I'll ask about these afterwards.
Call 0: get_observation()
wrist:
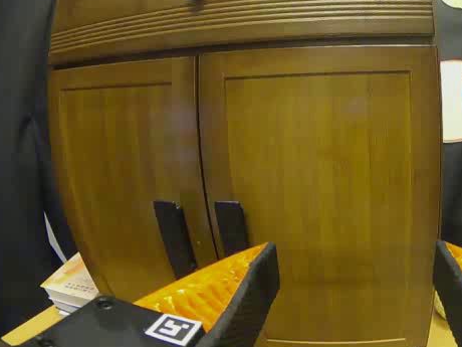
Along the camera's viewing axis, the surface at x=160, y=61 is 376mm out.
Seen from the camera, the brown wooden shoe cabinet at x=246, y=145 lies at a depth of 363mm.
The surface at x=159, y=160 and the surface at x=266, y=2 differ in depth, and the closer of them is the surface at x=266, y=2.
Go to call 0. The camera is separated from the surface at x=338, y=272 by 378mm.
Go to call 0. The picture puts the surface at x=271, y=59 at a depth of 326mm.
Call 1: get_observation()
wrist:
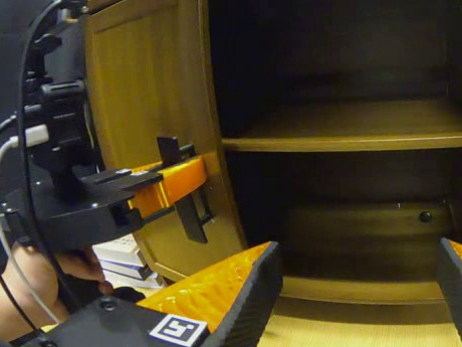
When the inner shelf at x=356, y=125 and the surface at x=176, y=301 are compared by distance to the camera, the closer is the surface at x=176, y=301.
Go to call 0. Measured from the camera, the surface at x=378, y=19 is 277mm away.
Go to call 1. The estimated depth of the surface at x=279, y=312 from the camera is 560mm.
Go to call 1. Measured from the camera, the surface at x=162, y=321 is 89mm away.
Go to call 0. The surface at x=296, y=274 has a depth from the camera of 397mm.
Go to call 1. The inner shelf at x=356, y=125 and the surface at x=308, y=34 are 310mm apart.
